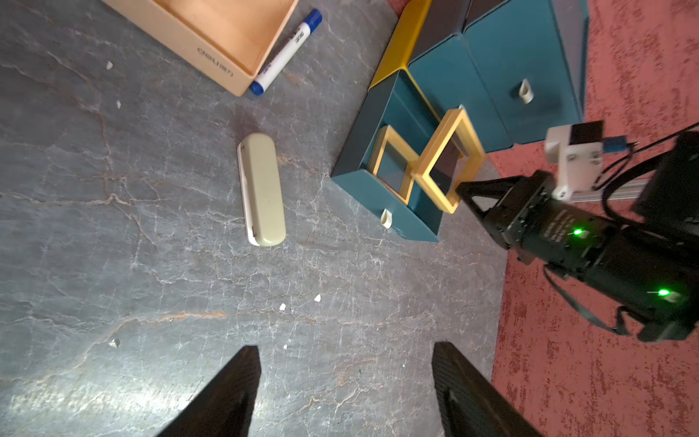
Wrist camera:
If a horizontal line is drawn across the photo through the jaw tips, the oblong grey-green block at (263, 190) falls above it.
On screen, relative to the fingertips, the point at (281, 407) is lower.
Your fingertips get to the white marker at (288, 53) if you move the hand 68 mm to the left, 118 mm up and 277 mm forward.
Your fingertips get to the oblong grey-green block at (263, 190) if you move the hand 81 mm to the left, 2 mm up and 160 mm forward.
